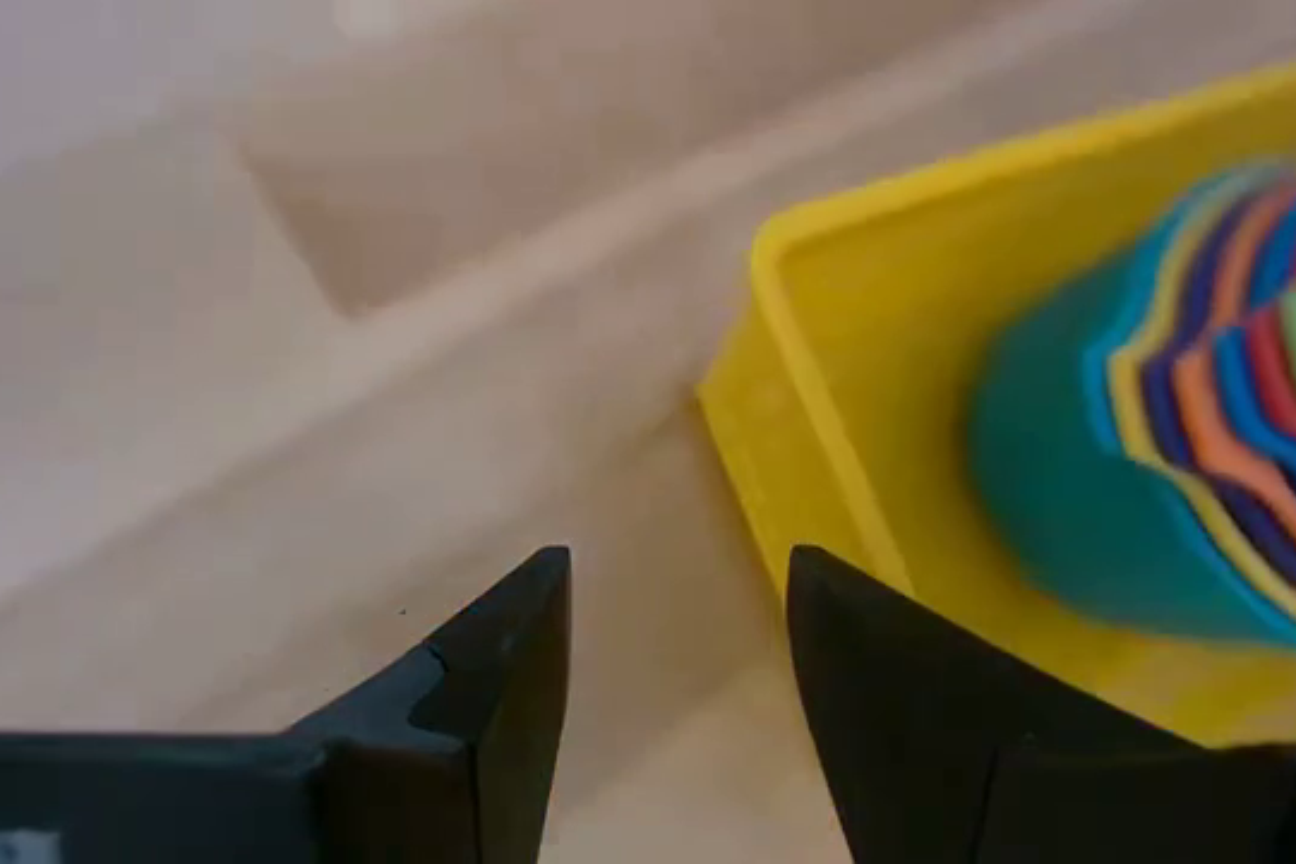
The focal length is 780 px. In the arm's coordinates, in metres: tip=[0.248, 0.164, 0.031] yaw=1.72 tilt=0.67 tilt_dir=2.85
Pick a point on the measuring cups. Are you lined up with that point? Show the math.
Measuring cups: pixel (1198, 409)
Where the gripper would land, going straight down: (591, 591)
Offset right in the picture ≈ 0.078 m
Offset up in the picture ≈ 0.025 m
Picture right, in the arm's axes = (cos(yaw), sin(yaw)) = (cos(1.72), sin(1.72)) = (-0.149, 0.989)
Picture up, in the arm's axes = (-sin(yaw), cos(yaw)) = (-0.989, -0.149)
Move = offset right × picture right + offset up × picture up = 0.078 × (-0.149, 0.989) + 0.025 × (-0.989, -0.149) = (-0.036, 0.073) m
New position = tip + move = (0.248, 0.164) + (-0.036, 0.073) = (0.212, 0.237) m
Distance to move = √((-0.036)² + 0.073²) = 0.081 m
Lined up (within 0.02 m)? 0.081 ≥ 0.02, so no
